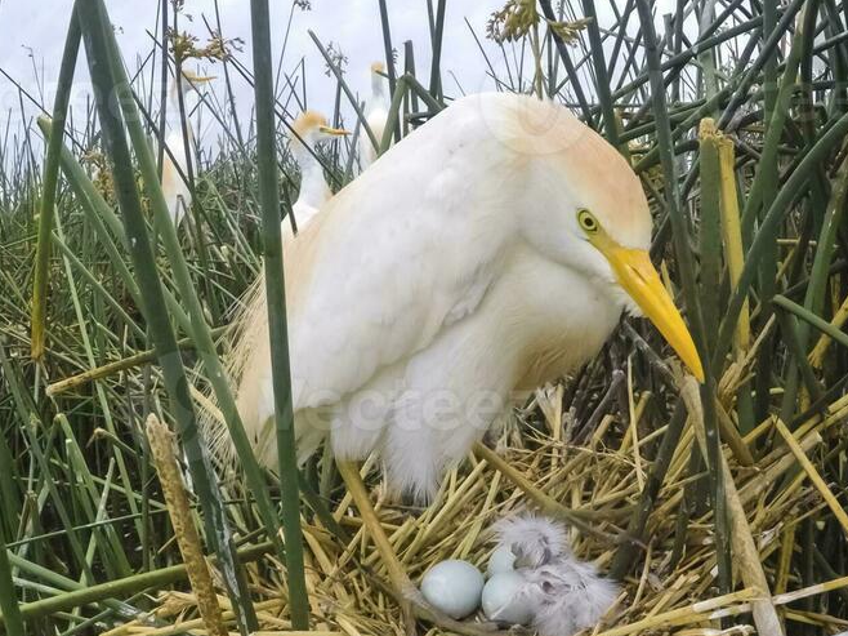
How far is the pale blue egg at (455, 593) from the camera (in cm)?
115.6
